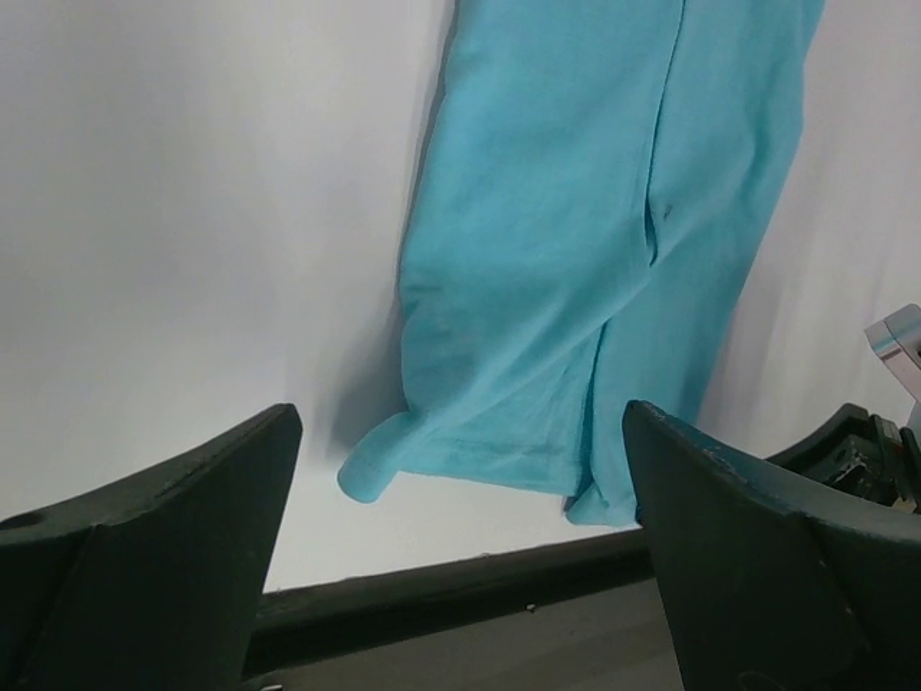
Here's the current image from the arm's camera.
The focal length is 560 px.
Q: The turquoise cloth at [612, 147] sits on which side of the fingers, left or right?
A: right
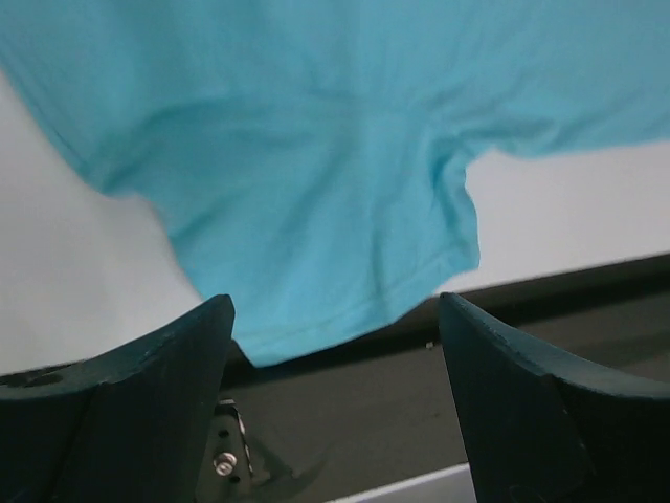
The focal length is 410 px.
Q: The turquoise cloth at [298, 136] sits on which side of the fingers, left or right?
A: left
